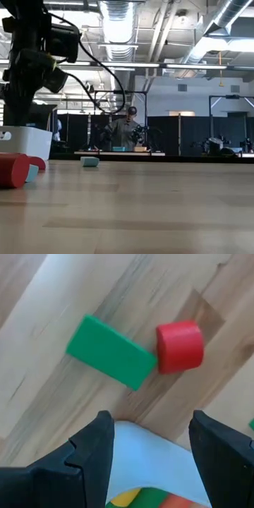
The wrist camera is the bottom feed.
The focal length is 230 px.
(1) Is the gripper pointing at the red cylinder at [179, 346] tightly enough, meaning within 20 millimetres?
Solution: no
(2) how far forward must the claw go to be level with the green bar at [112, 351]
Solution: 5.9 centimetres
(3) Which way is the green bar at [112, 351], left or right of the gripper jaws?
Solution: left
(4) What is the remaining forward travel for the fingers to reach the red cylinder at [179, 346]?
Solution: 6.4 centimetres
